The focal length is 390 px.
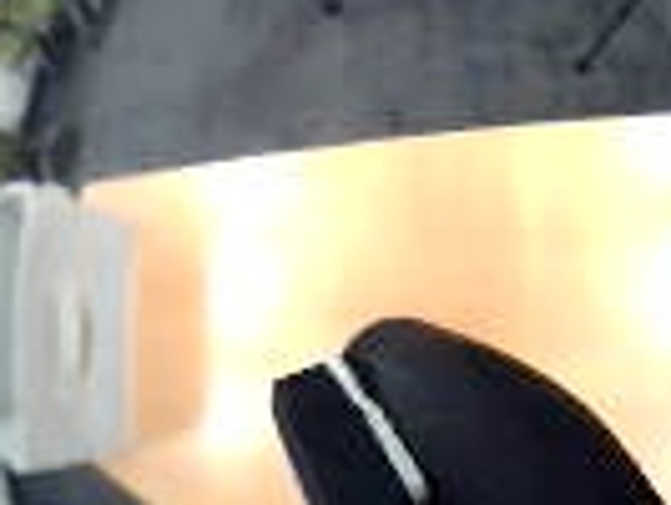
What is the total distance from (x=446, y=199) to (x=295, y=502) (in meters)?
0.34

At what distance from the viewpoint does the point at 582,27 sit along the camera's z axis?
0.88m

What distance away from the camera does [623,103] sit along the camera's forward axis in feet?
2.73

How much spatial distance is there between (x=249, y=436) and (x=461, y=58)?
1.10m

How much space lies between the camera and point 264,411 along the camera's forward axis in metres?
0.41

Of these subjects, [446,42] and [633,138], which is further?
[446,42]

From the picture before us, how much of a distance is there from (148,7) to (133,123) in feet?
2.67

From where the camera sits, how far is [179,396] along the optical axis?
0.46m

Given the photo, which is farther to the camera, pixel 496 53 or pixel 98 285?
pixel 496 53

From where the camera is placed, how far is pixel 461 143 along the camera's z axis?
33.1cm

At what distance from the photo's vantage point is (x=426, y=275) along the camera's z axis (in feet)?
1.12

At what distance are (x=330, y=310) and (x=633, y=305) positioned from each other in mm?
261

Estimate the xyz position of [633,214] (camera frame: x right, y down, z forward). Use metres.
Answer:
(0.240, -0.018, 0.274)

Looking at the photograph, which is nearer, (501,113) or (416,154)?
(416,154)

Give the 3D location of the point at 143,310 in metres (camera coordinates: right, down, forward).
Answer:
(-0.249, 0.086, 0.487)

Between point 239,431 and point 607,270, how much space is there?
388 mm

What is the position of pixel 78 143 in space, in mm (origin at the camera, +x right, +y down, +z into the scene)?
(-1487, -573, 1905)

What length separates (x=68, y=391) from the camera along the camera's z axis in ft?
1.35

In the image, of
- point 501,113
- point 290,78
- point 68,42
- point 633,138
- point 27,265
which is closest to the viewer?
point 633,138

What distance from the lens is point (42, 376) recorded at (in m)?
0.38

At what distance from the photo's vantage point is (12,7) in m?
1.61

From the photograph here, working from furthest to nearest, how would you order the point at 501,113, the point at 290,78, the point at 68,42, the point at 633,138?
the point at 68,42 > the point at 290,78 > the point at 501,113 > the point at 633,138

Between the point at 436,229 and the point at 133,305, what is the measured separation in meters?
0.40
